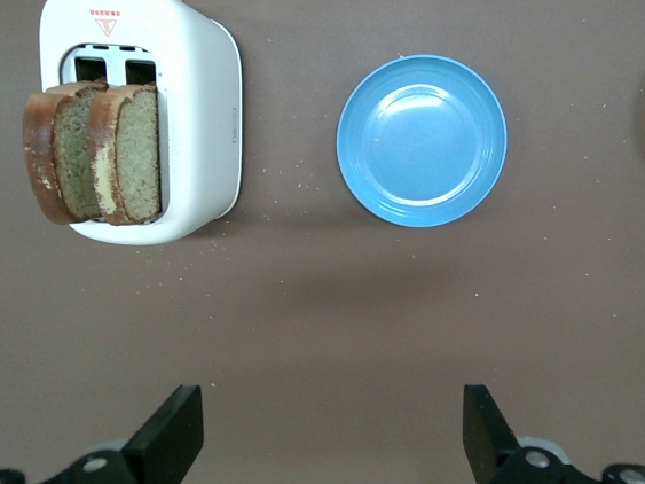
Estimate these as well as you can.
What is the separation between the fingertips and the bread slice at (56, 112)? Measure in centimetres. Roughly is fine. Tell me briefly.
Answer: Around 29 cm, I'd say.
In the direction the gripper is pointing, how far off is the blue plate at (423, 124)? Measure in centimetres. Roughly is fine. Tell me briefly.
Answer: Approximately 38 cm.
Figure out whether the blue plate lies left or right of the hand. Tell me briefly.
Answer: Right for the blue plate.
